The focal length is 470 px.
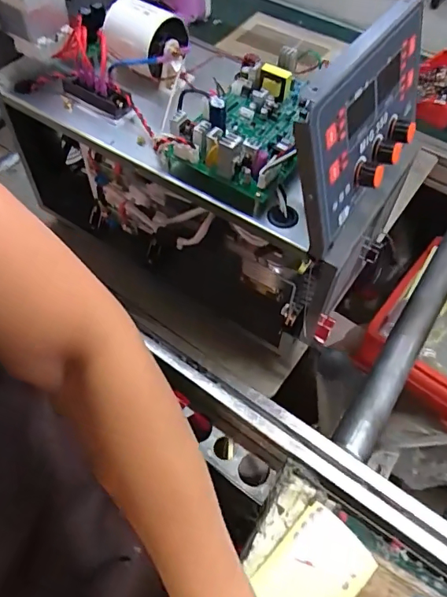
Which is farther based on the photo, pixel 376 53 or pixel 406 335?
pixel 406 335

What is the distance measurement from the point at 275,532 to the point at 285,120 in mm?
441

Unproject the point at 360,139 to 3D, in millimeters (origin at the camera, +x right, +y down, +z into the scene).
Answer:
(122, -141, 399)

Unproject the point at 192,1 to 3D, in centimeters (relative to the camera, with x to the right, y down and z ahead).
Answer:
(-8.1, -76.6, 113.7)

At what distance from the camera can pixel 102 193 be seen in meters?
0.626

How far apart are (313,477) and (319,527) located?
4.9 cm

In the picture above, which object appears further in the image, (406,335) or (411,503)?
(406,335)

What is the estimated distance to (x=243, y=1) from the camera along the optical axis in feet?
4.103

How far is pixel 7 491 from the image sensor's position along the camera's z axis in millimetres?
420

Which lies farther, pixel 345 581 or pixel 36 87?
pixel 36 87

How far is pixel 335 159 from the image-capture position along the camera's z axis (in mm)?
373

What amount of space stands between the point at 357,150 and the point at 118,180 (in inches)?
12.00

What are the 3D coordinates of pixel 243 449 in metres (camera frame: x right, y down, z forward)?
(0.026, 0.194, 0.627)

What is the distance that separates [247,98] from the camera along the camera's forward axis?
514 mm

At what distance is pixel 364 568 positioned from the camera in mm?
489

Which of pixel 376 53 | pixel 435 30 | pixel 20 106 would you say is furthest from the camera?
pixel 435 30

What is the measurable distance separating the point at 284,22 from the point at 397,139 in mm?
923

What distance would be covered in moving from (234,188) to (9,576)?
0.386 m

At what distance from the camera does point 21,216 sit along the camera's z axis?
0.273m

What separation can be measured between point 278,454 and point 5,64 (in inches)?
23.54

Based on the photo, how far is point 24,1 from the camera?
47.1 centimetres

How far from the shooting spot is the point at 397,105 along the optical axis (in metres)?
0.445

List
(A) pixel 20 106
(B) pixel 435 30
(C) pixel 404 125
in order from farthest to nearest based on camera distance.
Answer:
(B) pixel 435 30 → (A) pixel 20 106 → (C) pixel 404 125
